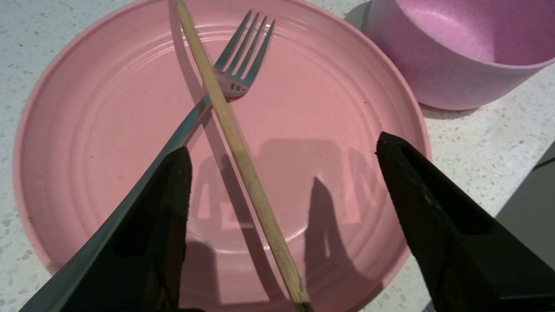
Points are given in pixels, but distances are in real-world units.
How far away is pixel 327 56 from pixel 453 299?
158mm

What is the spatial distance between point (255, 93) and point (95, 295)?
0.14m

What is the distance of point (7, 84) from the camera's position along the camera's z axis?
18.0 cm

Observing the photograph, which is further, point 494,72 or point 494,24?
point 494,24

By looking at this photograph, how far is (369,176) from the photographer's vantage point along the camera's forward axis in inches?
6.90

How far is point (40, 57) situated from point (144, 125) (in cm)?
8.5

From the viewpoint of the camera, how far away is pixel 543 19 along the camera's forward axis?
0.20 metres

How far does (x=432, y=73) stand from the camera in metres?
0.18

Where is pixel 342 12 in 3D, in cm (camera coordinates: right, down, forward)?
(4.8, -10.7, 24.2)

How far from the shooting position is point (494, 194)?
0.614ft

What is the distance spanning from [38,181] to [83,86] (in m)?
0.06

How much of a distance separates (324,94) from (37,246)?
0.16 m

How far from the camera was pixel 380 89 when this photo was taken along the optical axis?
190 millimetres

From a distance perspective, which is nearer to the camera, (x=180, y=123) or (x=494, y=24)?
(x=180, y=123)

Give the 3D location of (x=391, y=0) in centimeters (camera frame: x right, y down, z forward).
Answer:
(6.1, -8.4, 17.7)

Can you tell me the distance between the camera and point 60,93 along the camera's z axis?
0.16 metres

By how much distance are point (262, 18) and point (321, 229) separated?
0.14 metres

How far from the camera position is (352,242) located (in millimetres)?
157

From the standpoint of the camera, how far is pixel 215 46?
8.02 inches

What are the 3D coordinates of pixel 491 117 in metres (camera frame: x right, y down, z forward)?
(0.140, -0.025, 0.212)
